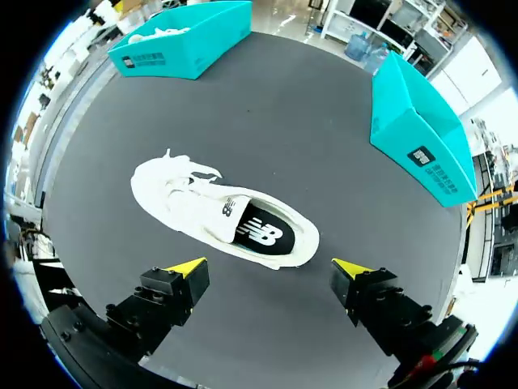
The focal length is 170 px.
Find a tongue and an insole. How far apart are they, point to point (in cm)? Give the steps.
Tongue: pixel (223, 212), depth ≈ 16.7 cm
Insole: pixel (265, 234), depth ≈ 22.2 cm
Gap across the image ≈ 5.2 cm
Depth gap = 22.2 − 16.7 = 5.5 cm
Total distance = √(gap across the image² + depth gap²) = √(5.2² + 5.5²) = 7.6 cm
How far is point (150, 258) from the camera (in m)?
0.231
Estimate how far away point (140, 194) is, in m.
0.189
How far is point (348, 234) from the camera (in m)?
0.273
